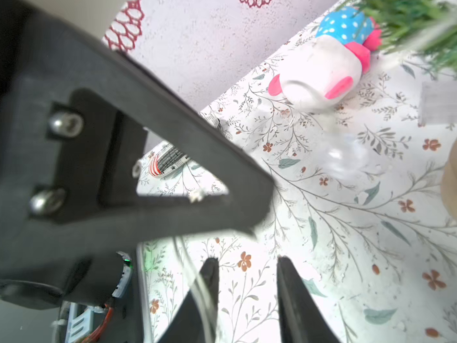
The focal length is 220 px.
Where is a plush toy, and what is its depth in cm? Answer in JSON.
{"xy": [325, 66], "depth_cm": 31.0}
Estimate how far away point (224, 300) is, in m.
0.243
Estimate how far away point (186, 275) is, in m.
0.283
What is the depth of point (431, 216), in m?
0.209
